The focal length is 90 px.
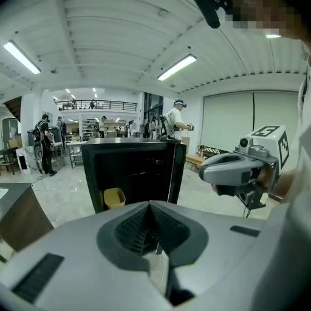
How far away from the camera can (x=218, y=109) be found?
99.69 inches

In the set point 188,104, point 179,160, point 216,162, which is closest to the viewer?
point 216,162

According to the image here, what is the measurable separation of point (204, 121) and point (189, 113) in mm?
692

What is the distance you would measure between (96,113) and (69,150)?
4.04 meters

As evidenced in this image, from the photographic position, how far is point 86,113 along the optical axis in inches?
180.94

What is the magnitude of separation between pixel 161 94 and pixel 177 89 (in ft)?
2.28

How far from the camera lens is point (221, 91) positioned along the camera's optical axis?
220.1 centimetres

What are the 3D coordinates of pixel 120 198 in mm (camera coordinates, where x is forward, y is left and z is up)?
(483, 201, -252)

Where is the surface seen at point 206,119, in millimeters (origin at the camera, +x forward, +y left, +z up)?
(2965, -1851, 1264)

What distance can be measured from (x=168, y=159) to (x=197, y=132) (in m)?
3.27

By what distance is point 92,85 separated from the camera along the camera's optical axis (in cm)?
222.5

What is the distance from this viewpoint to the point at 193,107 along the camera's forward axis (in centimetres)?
314.6

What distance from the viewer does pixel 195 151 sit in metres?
3.38

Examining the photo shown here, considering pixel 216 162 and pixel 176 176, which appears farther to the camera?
pixel 176 176

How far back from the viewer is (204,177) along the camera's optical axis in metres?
0.13

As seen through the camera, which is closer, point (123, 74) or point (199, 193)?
point (199, 193)

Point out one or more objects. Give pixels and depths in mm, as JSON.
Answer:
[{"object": "yellow container", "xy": [114, 196], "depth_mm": 468}]

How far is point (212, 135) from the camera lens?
9.506 feet
